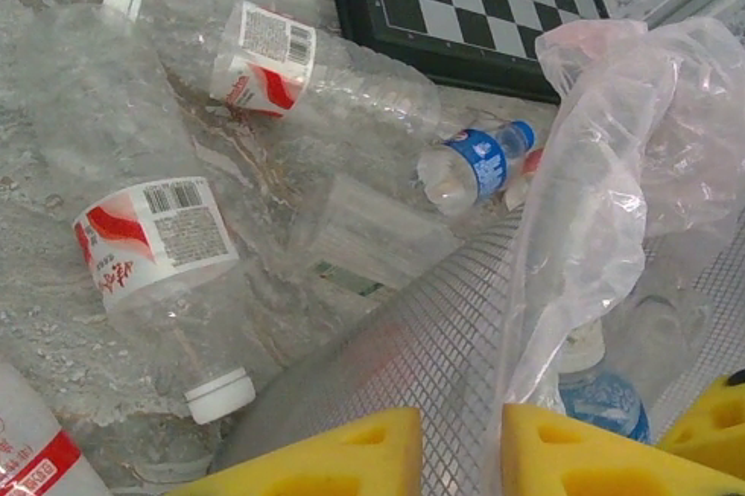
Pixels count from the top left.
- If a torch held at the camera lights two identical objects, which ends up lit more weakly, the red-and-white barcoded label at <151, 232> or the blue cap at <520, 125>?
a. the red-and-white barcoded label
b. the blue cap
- b
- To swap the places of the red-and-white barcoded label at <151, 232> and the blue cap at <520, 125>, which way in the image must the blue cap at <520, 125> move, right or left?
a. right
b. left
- b
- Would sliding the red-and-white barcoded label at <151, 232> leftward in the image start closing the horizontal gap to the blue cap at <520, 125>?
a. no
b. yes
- a
